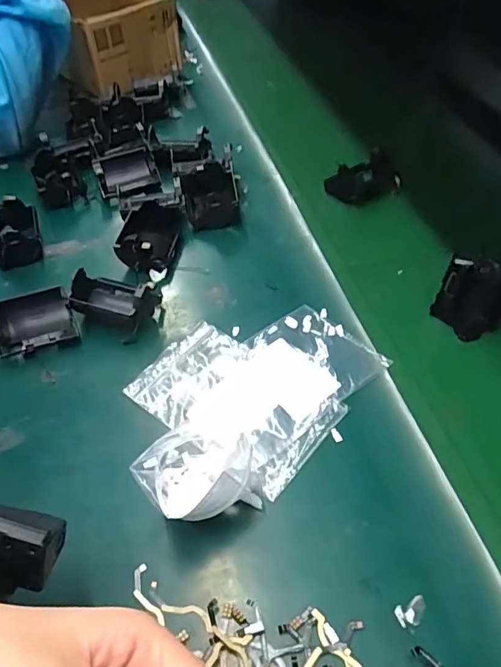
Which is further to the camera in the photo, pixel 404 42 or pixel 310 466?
pixel 404 42

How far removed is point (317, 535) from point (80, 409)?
8.12 inches

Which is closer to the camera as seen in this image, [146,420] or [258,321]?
[146,420]

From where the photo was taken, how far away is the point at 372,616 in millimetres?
272

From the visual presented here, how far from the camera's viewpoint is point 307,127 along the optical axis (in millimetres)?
847

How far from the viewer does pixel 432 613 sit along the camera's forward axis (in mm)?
273

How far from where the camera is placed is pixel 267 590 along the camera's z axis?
0.921 feet

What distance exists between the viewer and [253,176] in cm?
60.7

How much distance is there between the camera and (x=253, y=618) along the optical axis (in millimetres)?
271

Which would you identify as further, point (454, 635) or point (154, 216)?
point (154, 216)

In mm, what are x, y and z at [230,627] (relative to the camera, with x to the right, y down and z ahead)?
(-12, 172, 266)

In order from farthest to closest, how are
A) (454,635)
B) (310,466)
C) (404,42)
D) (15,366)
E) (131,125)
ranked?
(404,42) → (131,125) → (15,366) → (310,466) → (454,635)

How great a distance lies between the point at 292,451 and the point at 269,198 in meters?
0.33

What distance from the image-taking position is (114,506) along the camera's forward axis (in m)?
0.33

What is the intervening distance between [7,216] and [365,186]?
15.88 inches

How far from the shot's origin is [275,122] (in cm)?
84.5

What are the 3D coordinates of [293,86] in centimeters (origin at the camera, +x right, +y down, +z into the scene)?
(6.5, -38.3, 83.1)

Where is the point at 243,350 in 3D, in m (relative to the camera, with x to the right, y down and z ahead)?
(-0.007, 0.016, 0.417)

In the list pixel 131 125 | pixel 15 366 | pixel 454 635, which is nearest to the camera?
pixel 454 635

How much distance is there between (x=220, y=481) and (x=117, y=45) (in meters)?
0.71

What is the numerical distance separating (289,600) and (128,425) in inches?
6.87

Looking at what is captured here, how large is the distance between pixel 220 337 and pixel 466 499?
225 mm

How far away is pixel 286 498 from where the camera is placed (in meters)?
0.32
